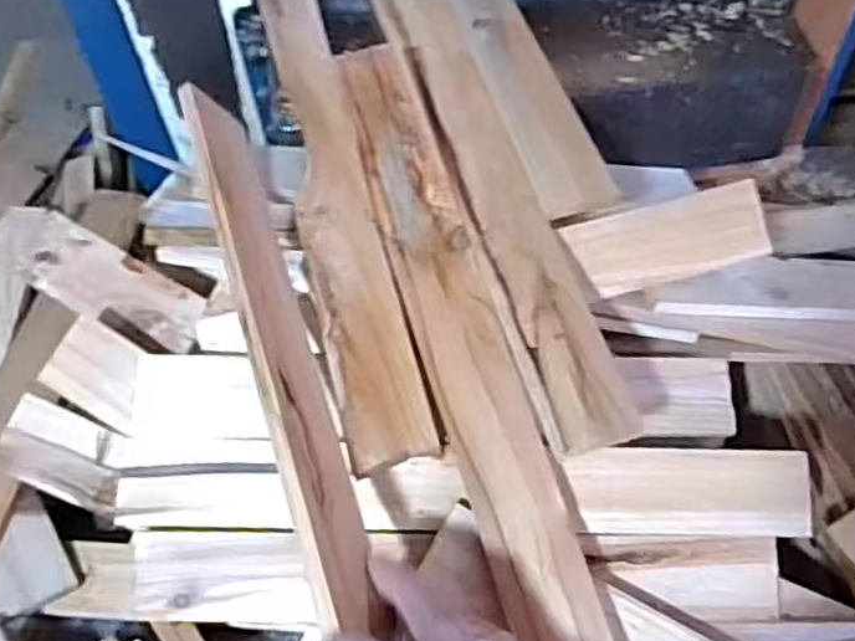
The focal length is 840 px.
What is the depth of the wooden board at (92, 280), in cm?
76.1
